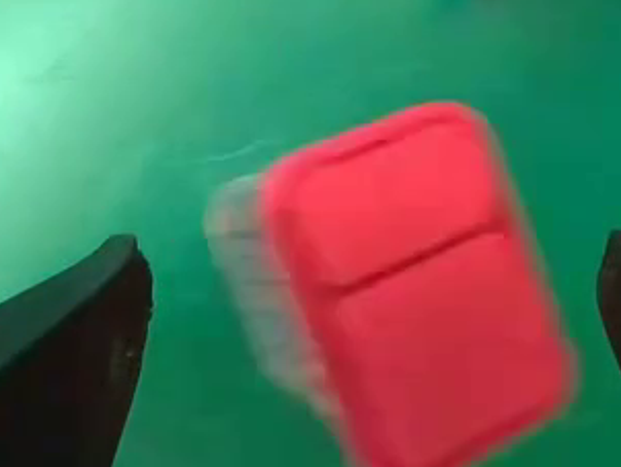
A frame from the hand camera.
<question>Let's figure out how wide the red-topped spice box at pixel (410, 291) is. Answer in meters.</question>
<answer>about 0.066 m</answer>
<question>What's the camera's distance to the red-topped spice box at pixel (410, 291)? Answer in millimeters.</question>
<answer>about 123 mm</answer>
